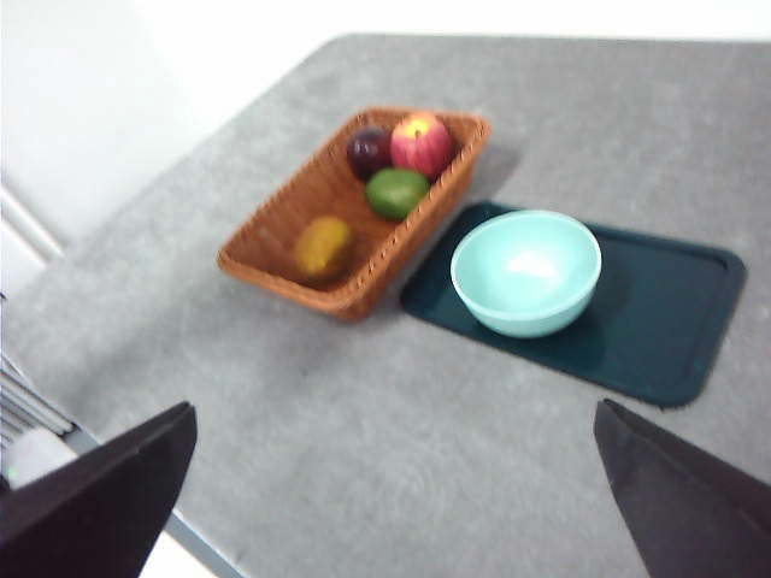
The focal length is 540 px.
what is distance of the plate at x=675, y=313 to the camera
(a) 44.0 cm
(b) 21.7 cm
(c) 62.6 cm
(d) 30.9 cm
a
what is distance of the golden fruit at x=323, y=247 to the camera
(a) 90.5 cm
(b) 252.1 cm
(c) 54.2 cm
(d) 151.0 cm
c
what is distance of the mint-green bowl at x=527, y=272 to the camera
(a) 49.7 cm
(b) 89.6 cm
a
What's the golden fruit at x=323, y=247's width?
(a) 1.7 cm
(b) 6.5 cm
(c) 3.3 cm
b
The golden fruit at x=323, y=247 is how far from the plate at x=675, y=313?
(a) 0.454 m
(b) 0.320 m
b
